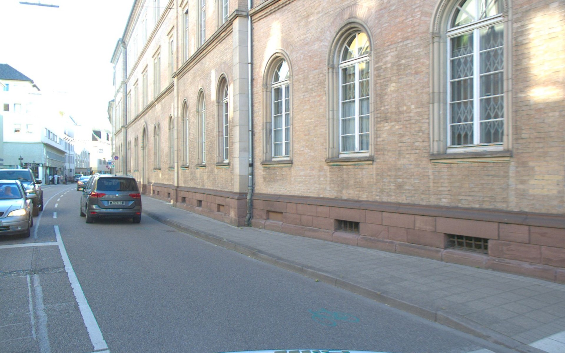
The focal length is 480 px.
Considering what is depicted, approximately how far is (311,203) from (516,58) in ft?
18.4

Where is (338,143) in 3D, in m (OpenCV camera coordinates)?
(1.18, -0.66, 10.94)

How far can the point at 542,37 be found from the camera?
6825 mm

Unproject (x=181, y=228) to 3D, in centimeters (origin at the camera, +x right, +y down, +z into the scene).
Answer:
(-334, 163, 1496)

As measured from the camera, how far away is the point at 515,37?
7174mm

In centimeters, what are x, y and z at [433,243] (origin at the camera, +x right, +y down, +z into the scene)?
(259, 118, 839)

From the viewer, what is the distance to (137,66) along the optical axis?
3856 centimetres

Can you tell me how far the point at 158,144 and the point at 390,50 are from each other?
22781mm

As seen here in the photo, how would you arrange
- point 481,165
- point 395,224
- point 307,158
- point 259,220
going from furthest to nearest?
point 259,220
point 307,158
point 395,224
point 481,165

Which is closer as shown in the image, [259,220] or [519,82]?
[519,82]

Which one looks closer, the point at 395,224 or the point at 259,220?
the point at 395,224

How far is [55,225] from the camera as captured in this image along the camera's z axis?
1463 cm

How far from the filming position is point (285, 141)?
12925 mm

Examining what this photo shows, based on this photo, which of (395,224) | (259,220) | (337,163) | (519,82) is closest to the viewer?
(519,82)

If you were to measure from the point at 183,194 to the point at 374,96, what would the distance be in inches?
523

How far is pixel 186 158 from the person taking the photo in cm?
2148

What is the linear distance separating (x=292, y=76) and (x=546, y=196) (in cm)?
692

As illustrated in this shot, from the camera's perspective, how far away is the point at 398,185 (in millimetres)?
9173

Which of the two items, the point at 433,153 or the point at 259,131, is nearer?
the point at 433,153

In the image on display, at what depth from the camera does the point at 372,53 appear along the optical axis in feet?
32.0

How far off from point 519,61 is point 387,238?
385cm

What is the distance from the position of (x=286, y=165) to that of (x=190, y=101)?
9100 mm

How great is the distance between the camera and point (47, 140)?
79.6m
